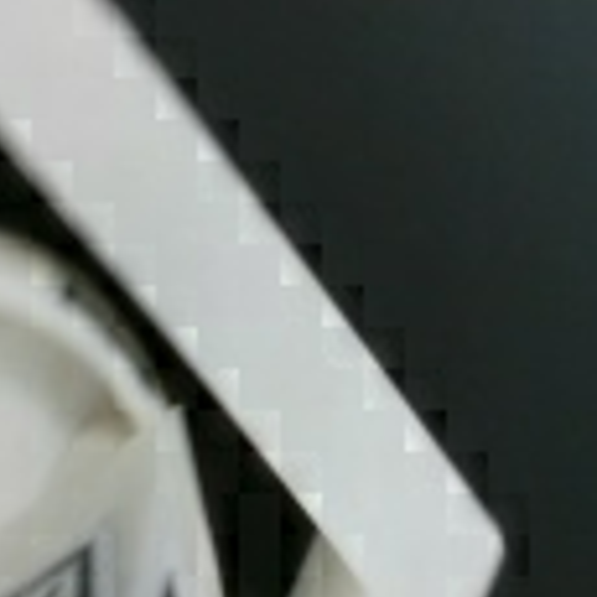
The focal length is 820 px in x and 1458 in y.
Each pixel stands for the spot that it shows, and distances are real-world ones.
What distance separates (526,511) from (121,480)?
0.102 metres

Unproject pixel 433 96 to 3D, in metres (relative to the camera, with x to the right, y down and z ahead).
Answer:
(0.029, -0.024, 0.184)

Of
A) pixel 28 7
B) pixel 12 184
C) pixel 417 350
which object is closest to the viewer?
pixel 28 7

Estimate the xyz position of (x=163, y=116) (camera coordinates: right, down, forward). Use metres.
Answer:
(-0.023, -0.018, 0.140)

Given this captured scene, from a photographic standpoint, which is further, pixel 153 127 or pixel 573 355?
pixel 573 355

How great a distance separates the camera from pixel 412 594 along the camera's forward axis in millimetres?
160

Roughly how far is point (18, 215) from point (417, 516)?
0.086 meters

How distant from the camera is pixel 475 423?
19.3 centimetres

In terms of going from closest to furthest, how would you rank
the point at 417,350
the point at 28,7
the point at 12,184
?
the point at 28,7 < the point at 12,184 < the point at 417,350

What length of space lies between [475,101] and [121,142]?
3.28 inches

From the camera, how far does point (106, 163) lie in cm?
13.9

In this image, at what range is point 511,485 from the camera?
0.643 ft

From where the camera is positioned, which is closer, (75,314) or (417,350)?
(75,314)

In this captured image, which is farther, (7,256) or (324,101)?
(324,101)

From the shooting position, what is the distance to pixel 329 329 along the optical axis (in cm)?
15.1

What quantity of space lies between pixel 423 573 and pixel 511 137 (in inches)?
2.42

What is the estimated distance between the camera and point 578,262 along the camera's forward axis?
0.641ft

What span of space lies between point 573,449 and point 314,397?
78 mm

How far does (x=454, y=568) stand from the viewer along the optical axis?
0.532 ft

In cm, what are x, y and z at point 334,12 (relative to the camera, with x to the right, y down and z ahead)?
(0.7, -3.4, 17.7)

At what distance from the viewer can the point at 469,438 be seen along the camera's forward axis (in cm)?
19.2

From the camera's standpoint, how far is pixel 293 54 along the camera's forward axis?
0.574 feet

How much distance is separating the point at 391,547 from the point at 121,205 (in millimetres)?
63
